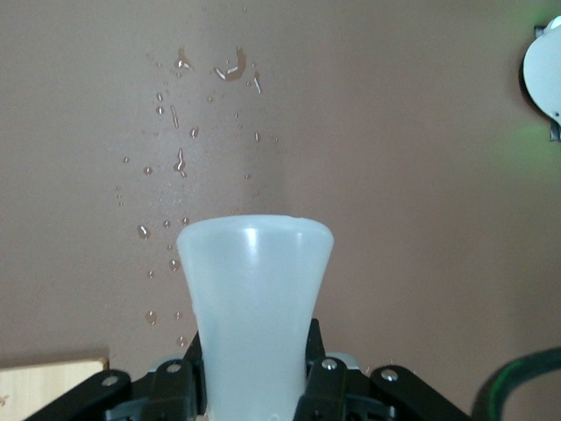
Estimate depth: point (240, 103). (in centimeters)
42.7 centimeters
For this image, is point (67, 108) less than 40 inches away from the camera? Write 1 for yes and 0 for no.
1
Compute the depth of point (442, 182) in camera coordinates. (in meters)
0.463 meters
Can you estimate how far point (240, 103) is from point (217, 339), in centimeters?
35.6 centimeters
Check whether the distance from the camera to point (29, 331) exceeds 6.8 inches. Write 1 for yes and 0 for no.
1
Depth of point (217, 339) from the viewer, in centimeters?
12.4 centimeters
